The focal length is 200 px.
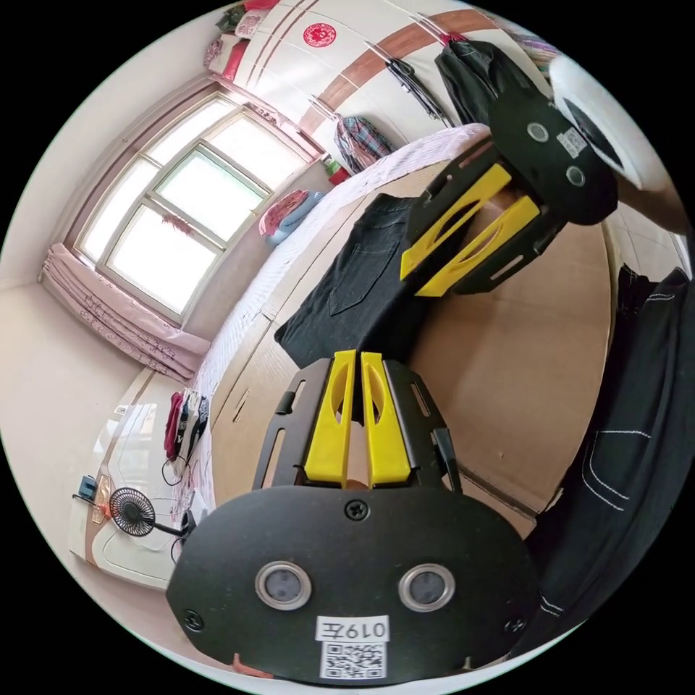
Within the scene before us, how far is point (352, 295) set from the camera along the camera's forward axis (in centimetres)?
39.0

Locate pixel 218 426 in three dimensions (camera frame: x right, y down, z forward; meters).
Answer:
(-0.611, 0.340, 0.785)

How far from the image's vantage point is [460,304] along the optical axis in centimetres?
26.7

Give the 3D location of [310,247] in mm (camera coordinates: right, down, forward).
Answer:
(-232, -597, 1055)

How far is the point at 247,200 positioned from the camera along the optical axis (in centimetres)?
249.5

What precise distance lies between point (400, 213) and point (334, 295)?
24.0cm

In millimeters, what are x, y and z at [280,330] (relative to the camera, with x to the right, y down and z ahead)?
(-194, -61, 539)

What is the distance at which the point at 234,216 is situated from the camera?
2.471 metres

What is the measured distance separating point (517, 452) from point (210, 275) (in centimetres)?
333.2

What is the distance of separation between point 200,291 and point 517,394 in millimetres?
3304

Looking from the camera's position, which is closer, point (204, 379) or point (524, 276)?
point (524, 276)

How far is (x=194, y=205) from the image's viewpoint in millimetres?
2076

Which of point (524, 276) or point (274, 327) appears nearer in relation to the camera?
point (524, 276)

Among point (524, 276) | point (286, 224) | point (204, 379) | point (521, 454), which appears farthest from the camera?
point (286, 224)

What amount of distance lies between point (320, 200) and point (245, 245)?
1245 mm

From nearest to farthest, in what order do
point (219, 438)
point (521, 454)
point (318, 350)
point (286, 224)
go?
point (521, 454), point (318, 350), point (219, 438), point (286, 224)

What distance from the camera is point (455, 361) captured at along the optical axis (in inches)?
9.49

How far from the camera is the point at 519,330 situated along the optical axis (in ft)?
0.639

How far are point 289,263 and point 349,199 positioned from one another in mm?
638

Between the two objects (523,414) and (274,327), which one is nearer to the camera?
(523,414)

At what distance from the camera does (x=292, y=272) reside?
102.5 centimetres

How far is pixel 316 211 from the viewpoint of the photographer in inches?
73.10

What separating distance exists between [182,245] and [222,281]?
95.4cm
